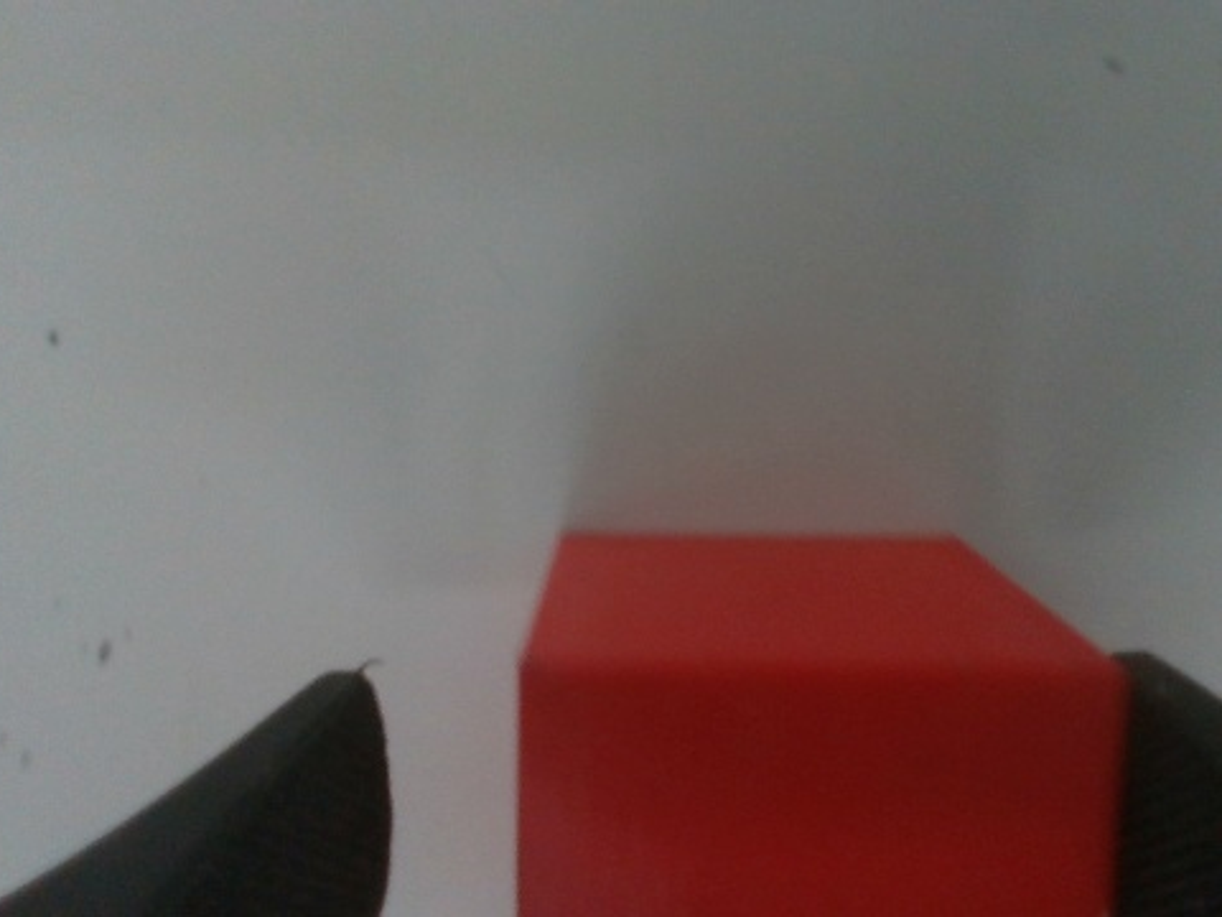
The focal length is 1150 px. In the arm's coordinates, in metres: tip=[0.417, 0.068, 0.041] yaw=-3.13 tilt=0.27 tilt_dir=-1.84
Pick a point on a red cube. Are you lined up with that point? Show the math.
Red cube: pixel (810, 727)
Where the gripper would land: (743, 741)
Gap right in the image: about 0.005 m
Gap up in the image: about 0.006 m
Image right, in the arm's axes = (cos(yaw), sin(yaw)) = (cos(-3.13), sin(-3.13)) = (-1.000, -0.012)
Image up, in the arm's axes = (-sin(yaw), cos(yaw)) = (0.012, -1.000)
Move = gap right * image right + gap up * image up = 0.005 * (-1.000, -0.012) + 0.006 * (0.012, -1.000) = (-0.005, -0.006) m
Target = tip + move = (0.417, 0.068) + (-0.005, -0.006) = (0.412, 0.062) m
Length of the move = sqrt((-0.005)^2 + (-0.006)^2) = 0.008 m
Lined up (within 0.02 m)? 0.008 < 0.02, so yes
